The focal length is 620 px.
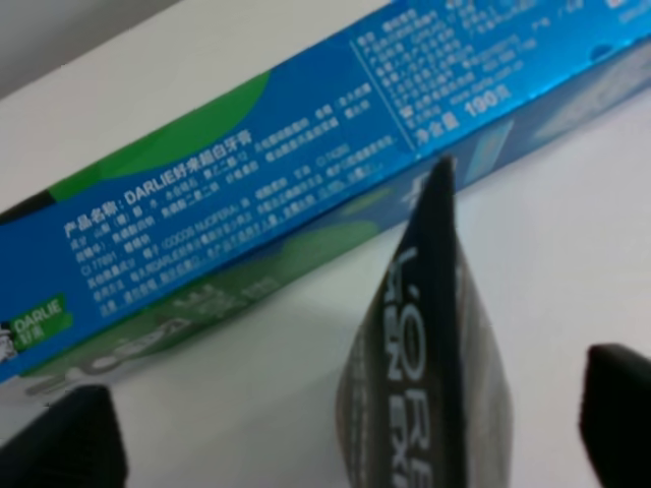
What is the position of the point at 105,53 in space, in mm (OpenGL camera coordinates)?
(-81, 69, -229)

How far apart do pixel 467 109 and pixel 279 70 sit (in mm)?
47

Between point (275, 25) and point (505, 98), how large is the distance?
0.106 meters

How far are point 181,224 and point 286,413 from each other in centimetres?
7.4

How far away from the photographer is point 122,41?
230 millimetres

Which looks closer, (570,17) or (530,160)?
(570,17)

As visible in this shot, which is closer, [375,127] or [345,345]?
[375,127]

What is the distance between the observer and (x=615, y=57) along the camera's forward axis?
0.151 m

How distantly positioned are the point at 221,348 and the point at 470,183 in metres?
0.095

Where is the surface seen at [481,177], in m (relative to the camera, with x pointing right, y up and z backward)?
(0.050, 0.020, -0.197)

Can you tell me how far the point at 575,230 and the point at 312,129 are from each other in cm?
9.4

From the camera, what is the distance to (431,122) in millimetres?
147

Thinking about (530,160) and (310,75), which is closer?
(310,75)

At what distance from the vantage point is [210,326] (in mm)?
196

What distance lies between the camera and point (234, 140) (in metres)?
0.150

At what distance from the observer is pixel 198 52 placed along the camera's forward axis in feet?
0.736

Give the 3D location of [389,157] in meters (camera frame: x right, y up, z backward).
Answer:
(0.015, 0.020, -0.146)

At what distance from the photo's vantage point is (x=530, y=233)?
0.194 meters

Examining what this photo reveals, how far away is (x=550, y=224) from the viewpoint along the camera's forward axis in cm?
19.4

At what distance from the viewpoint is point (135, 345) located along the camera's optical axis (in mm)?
168

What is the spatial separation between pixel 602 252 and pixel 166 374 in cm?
14.0
